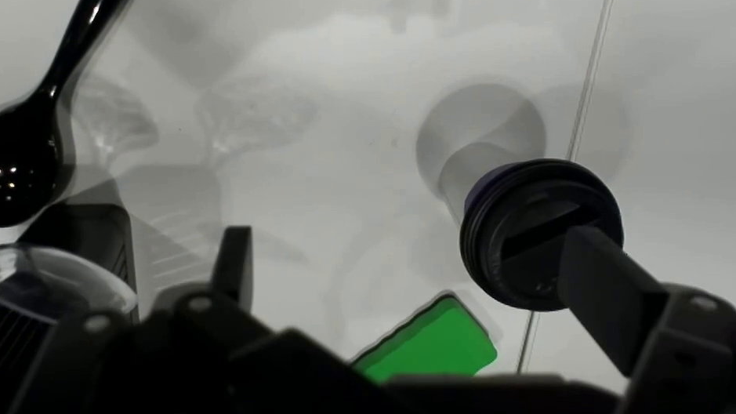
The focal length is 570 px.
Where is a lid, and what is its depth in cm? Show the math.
Position in the image: (516, 238)
Opposite edges: (482, 289), (588, 169)
Span in pixels = √((588 - 482)² + (289 - 169)²) = 160 px
Actual span ≈ 7.6 cm
Depth = focal length · actual span / span in pixels = 570 · 7.6 / 160 = 27.1 cm
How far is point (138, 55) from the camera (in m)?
0.337
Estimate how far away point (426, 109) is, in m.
0.357
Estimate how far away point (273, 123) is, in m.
0.355
